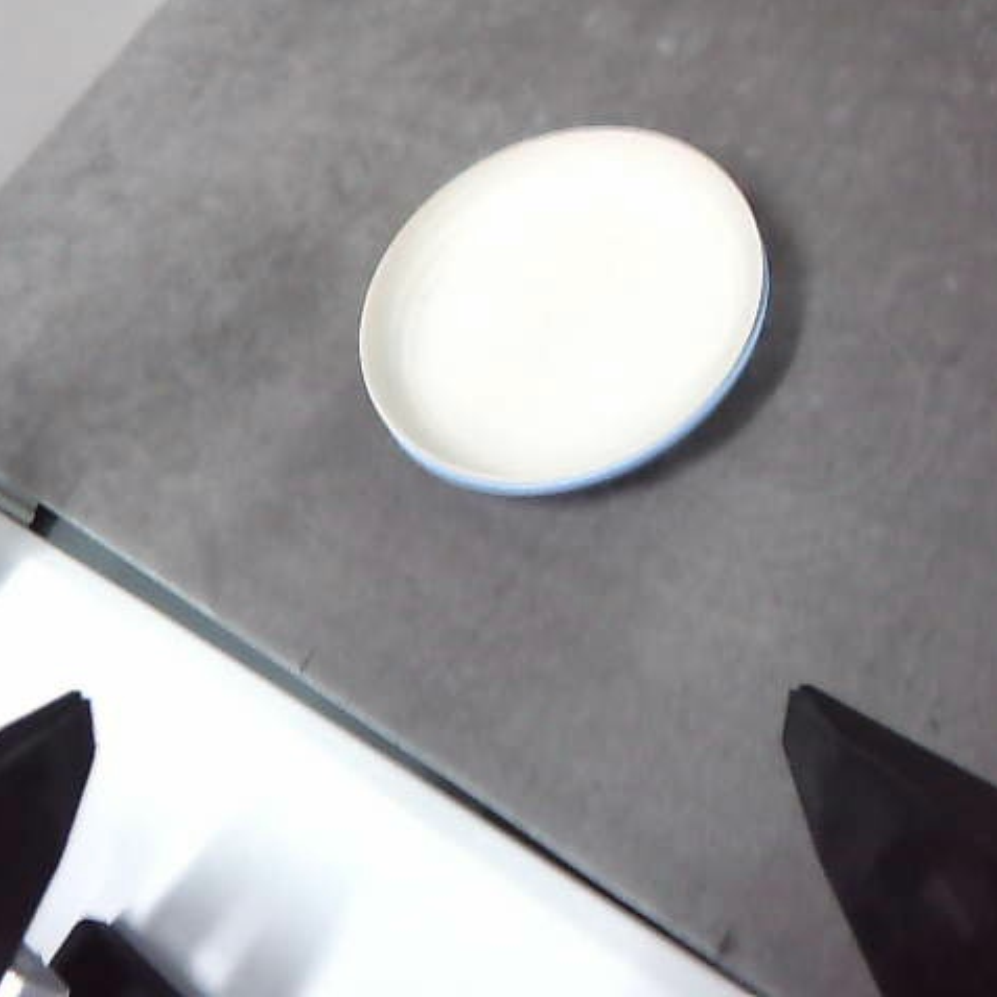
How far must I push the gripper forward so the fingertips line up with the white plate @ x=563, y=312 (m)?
About 0.378 m
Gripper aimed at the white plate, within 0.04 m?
No
